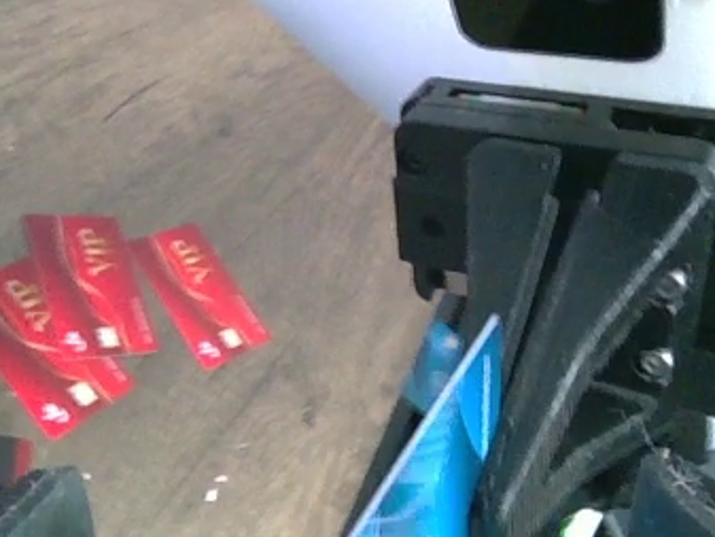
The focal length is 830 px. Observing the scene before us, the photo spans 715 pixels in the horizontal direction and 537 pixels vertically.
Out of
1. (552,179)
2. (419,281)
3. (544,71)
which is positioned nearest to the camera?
(552,179)

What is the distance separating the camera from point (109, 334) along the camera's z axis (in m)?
0.424

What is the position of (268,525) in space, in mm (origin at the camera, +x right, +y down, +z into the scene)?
(-44, 126, 419)

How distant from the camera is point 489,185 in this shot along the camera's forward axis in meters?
0.175

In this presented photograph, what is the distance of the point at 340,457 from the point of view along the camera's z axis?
18.53 inches

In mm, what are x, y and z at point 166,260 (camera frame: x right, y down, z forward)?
(-109, -5, 474)

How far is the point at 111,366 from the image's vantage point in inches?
16.33

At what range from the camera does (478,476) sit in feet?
0.458

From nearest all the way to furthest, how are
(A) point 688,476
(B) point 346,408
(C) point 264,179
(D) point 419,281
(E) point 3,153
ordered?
(A) point 688,476 < (D) point 419,281 < (E) point 3,153 < (B) point 346,408 < (C) point 264,179

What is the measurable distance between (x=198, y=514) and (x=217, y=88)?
1.027ft

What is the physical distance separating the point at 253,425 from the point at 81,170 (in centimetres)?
17.5

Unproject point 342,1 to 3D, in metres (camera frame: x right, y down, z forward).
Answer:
(-0.013, -0.236, 0.720)

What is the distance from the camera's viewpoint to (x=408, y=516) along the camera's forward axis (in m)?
0.112

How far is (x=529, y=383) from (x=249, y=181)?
42.8cm

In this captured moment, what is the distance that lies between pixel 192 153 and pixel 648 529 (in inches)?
19.00

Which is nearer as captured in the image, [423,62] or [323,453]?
[323,453]

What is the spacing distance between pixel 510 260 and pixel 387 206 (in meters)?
0.475

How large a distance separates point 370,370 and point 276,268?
0.086m

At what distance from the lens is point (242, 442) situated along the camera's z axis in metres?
0.437

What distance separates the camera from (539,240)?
0.545 ft

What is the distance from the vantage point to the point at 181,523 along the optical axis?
39.1cm

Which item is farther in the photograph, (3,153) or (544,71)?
(544,71)

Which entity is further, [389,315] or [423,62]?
[423,62]
